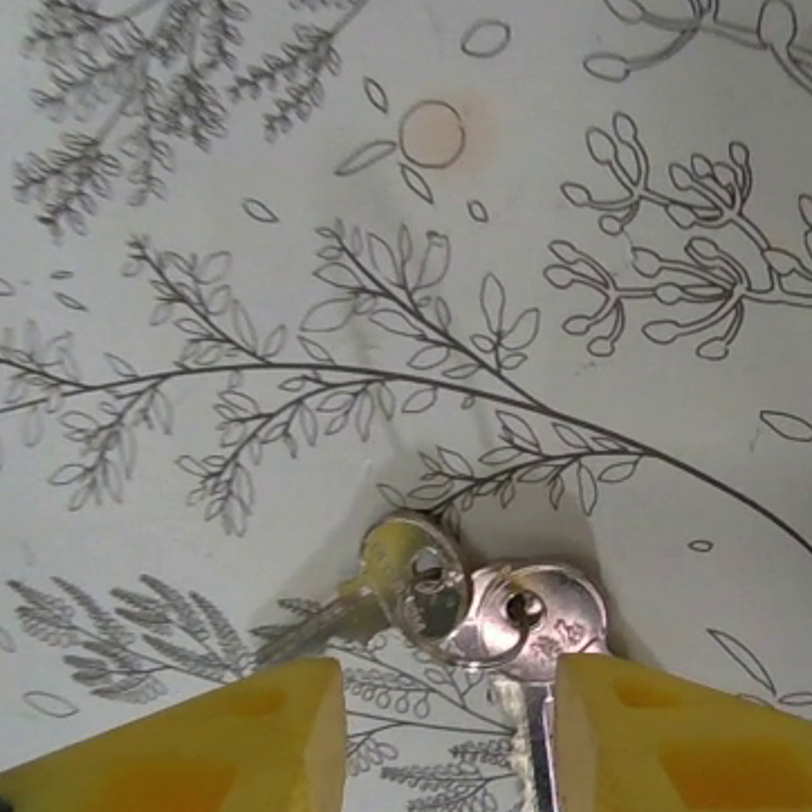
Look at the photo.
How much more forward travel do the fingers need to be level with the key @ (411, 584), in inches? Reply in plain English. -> The remaining forward travel before the fingers are even with the key @ (411, 584) is 1.2 inches.
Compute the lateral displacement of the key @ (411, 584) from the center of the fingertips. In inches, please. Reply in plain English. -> Seen from the wrist camera, the key @ (411, 584) is offset from the fingertips by 0.2 inches to the left.
